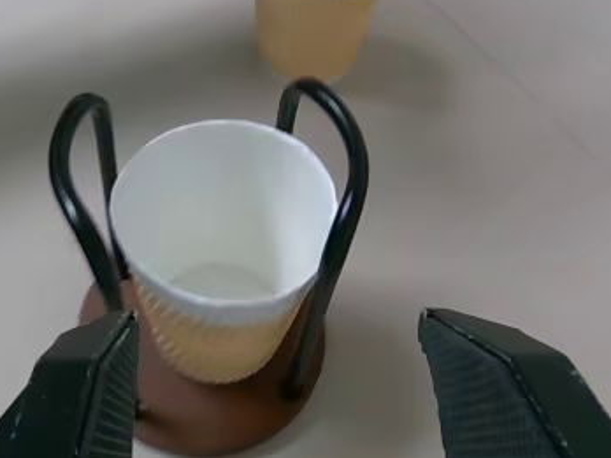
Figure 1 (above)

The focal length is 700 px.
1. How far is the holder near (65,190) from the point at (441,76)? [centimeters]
27.5 cm
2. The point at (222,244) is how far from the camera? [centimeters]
29.1 cm
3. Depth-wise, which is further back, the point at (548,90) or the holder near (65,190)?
The point at (548,90)
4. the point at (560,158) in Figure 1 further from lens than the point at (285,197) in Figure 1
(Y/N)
Y
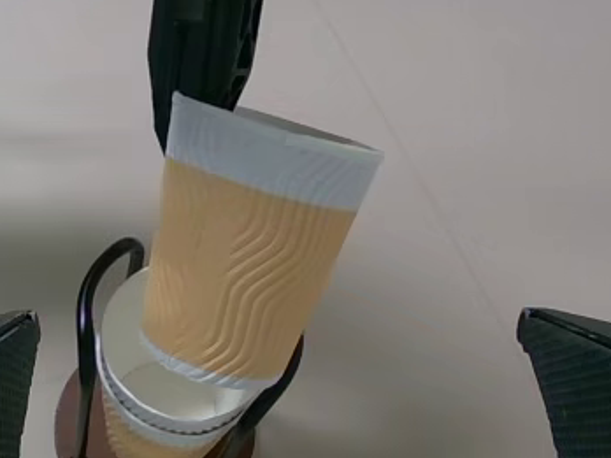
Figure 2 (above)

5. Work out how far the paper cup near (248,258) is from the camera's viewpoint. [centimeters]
21.7 cm
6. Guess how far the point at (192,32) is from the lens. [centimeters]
22.0 cm
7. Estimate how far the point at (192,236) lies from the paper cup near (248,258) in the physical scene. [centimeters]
2.0 cm
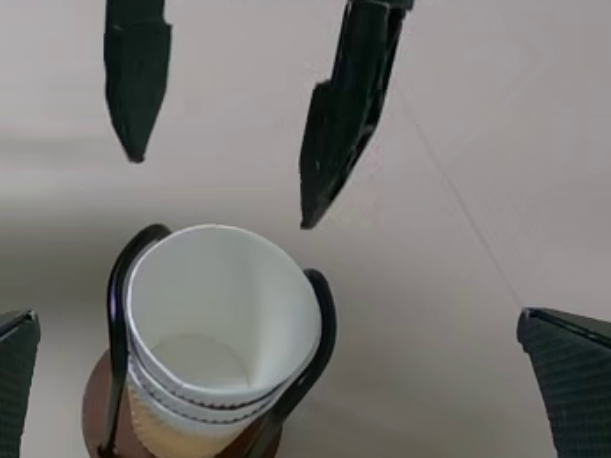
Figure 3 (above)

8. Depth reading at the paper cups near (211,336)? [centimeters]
31.5 cm
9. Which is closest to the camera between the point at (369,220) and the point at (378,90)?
The point at (378,90)
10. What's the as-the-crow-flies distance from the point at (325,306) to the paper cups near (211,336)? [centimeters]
7.5 cm
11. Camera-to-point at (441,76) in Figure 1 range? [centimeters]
40.6 cm
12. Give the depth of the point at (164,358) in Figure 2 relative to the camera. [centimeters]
23.9 cm
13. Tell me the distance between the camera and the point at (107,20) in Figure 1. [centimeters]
39.5 cm
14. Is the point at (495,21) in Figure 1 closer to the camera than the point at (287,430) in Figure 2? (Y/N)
N
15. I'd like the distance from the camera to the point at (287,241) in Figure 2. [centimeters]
21.5 cm
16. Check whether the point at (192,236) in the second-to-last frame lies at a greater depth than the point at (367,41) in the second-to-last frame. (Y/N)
N
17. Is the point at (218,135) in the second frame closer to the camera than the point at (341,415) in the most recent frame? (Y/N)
Y
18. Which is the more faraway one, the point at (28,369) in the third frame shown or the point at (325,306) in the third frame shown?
The point at (325,306) in the third frame shown
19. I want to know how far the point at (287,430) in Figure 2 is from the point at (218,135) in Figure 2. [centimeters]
21.3 cm
